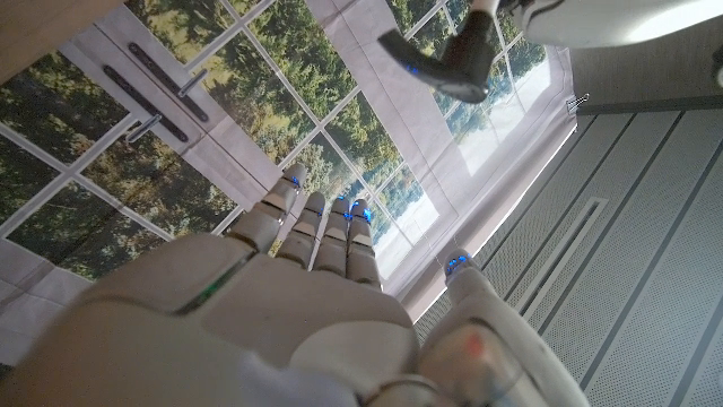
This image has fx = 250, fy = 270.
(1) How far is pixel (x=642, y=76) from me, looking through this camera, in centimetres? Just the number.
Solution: 149.4
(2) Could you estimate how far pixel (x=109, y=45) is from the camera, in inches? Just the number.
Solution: 14.0
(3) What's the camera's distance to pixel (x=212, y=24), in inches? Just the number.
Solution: 16.0
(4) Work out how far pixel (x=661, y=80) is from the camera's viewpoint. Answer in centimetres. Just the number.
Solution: 144.8
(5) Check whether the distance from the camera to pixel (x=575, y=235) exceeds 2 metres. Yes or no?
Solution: no
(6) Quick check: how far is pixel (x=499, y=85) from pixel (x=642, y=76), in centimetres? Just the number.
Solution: 152.8
